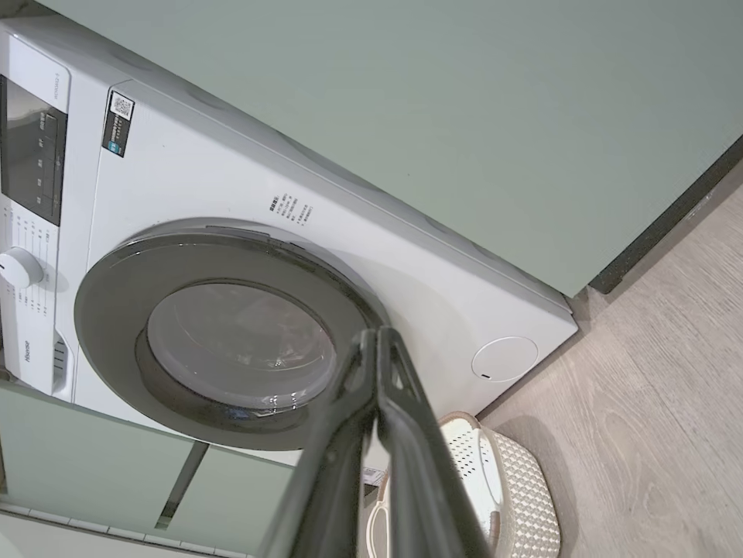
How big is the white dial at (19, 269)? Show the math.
Actual size ≈ 5.7 cm
Edges: (9, 249), (29, 286)
Size in pixels = √((29 - 9)² + (286 - 249)²) = 42 px
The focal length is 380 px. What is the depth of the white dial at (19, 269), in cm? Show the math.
Distance from the camera = focal length × actual size / size in pixels = 380 × 5.7 / 42 = 51.6 cm
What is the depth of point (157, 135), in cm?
41.0
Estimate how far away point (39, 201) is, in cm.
46.8
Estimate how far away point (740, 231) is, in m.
0.474
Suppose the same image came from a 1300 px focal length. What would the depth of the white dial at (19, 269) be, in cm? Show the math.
Distance from the camera = focal length × actual size / size in pixels = 1300 × 5.7 / 42 = 176.4 cm
